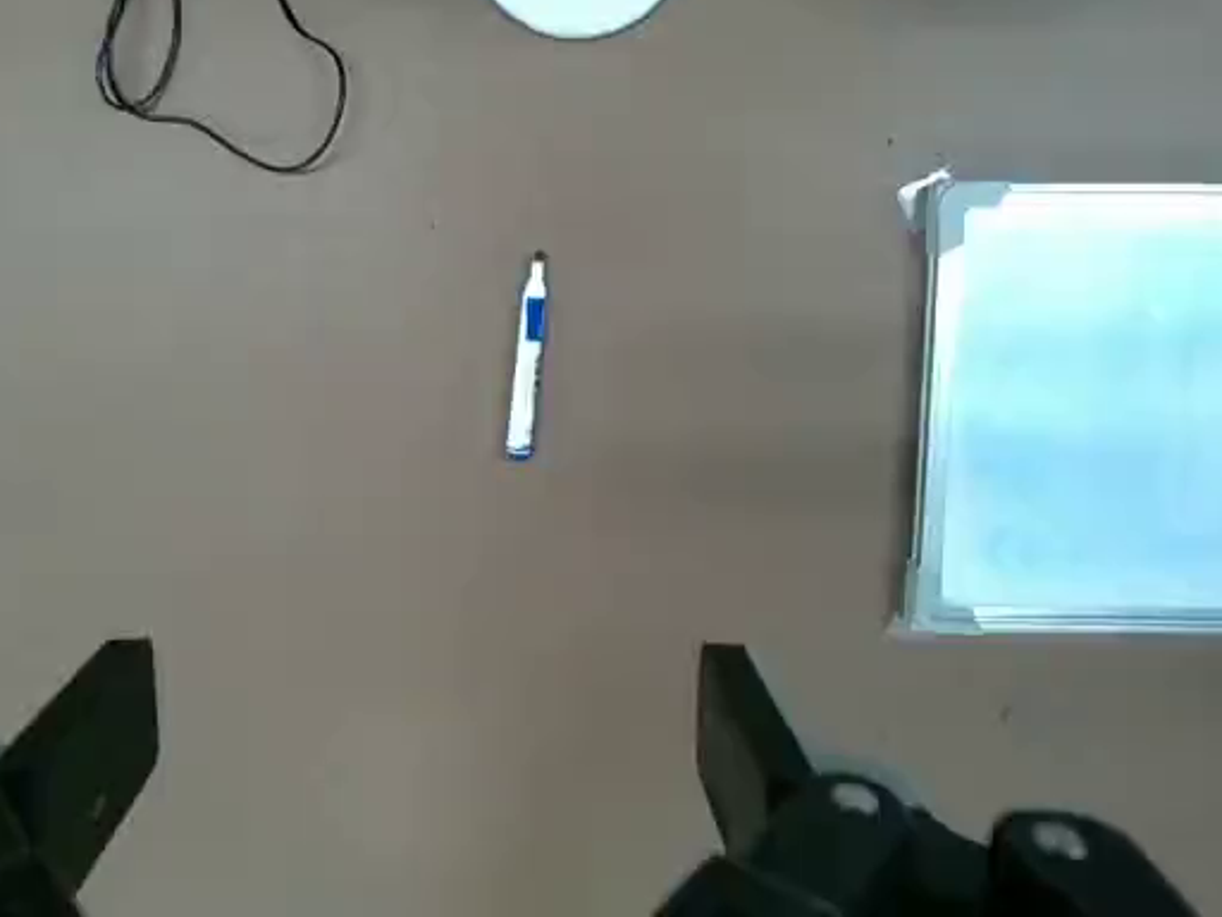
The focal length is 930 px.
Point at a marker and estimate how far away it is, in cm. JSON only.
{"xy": [526, 361], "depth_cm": 61.0}
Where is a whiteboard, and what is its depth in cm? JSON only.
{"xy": [1075, 402], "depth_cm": 59.4}
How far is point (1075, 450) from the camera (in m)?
0.597
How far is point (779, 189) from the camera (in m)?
0.601
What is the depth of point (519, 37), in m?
0.598
